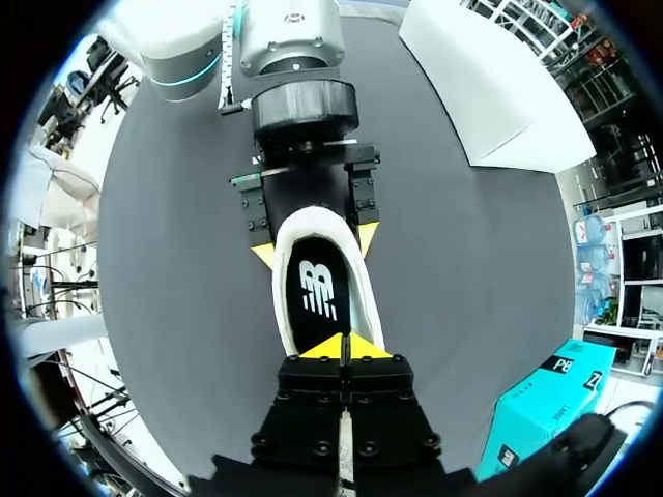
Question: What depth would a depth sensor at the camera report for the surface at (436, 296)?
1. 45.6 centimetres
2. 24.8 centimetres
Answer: 2.

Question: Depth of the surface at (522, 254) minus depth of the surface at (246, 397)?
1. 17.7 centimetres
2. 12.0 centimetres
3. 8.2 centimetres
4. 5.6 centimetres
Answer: 4.

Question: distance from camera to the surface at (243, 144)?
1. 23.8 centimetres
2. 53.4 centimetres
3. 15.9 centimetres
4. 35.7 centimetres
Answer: 1.

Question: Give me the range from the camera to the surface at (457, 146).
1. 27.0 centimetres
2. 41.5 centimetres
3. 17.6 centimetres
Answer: 1.

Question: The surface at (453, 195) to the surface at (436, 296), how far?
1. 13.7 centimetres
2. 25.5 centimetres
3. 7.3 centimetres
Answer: 1.

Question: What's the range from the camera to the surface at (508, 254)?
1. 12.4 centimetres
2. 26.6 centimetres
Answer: 2.

